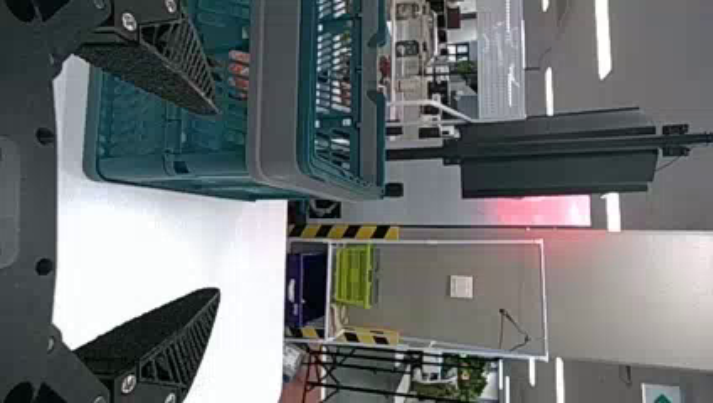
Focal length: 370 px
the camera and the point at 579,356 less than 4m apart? Yes.
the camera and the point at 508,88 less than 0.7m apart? No.
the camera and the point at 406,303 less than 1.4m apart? No.
